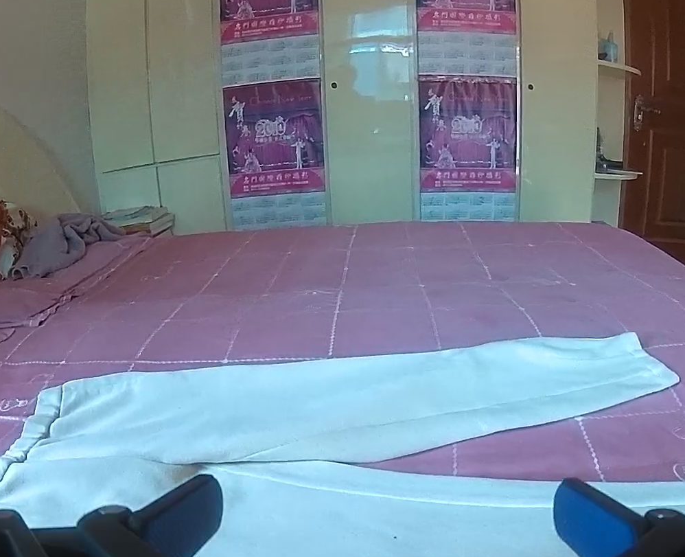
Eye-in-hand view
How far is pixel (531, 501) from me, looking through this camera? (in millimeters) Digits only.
404
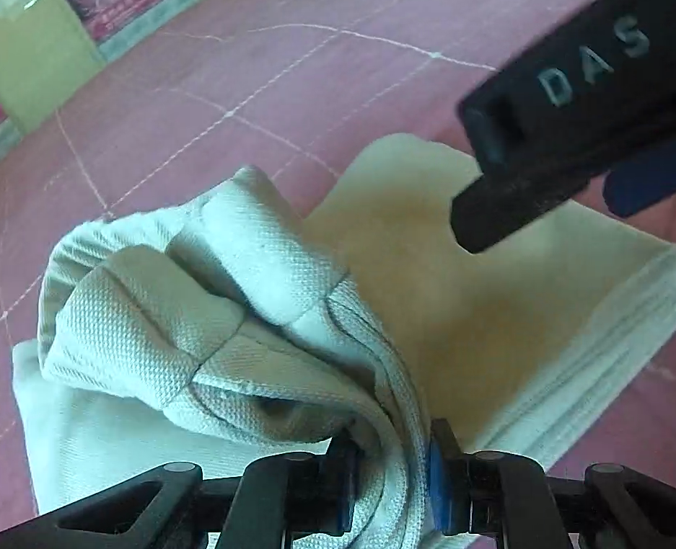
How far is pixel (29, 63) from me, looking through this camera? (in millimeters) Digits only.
1440
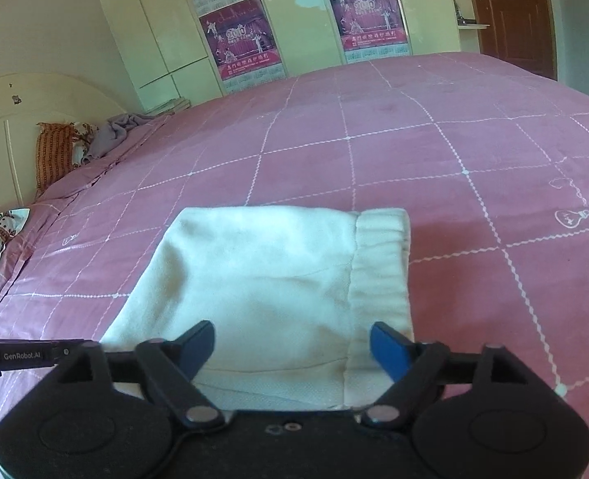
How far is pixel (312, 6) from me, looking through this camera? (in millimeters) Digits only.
1354
